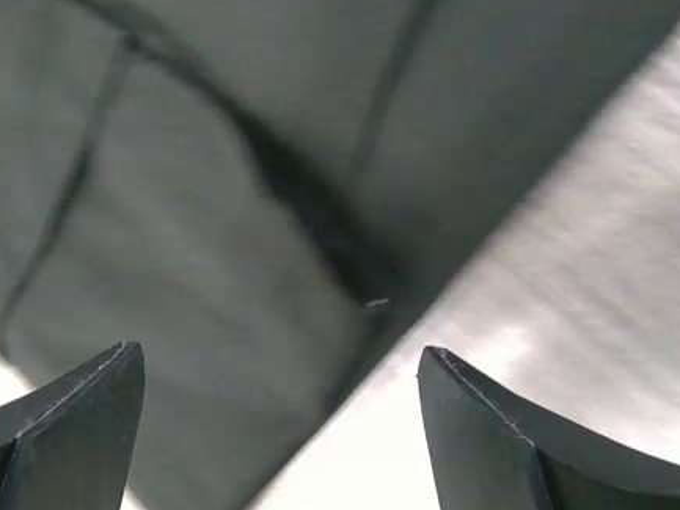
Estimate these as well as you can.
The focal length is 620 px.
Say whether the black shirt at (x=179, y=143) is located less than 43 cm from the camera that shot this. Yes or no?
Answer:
yes
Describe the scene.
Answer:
A dark grey piece of fabric with seams and folds lies across a pale, shiny surface. Two dark gripper fingers reach in from the bottom corners. The view is close up and a bit blurry.
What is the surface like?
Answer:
It is a pale, whitish-grey surface with faint streaks and a bright shine.
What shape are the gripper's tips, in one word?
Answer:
Pointed
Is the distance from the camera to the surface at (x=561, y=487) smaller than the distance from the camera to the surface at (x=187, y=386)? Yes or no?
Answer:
yes
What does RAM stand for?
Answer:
Random access memory
